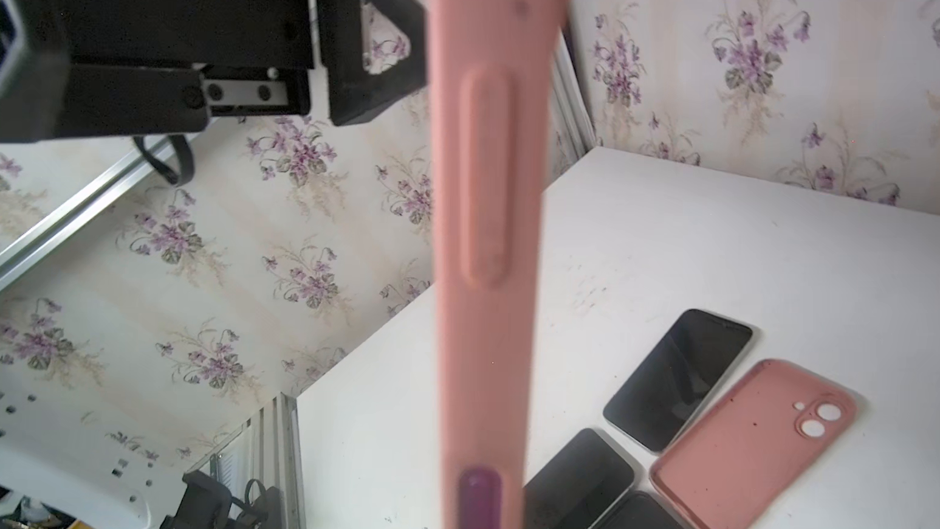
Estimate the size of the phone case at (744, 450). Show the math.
Real size ≈ 15.5 cm
Endpoints: (682, 514), (818, 377)
Size in the image = √((818 - 682)² + (514 - 377)²) = 193 px
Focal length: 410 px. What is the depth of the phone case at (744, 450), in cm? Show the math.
Depth = focal length × real size / size in the image = 410 × 15.5 / 193 = 32.9 cm
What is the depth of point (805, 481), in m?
0.300
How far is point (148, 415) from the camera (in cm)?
70.2
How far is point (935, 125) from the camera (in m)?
0.370
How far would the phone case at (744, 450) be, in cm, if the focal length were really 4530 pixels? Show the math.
Depth = focal length × real size / size in the image = 4530 × 15.5 / 193 = 363.8 cm
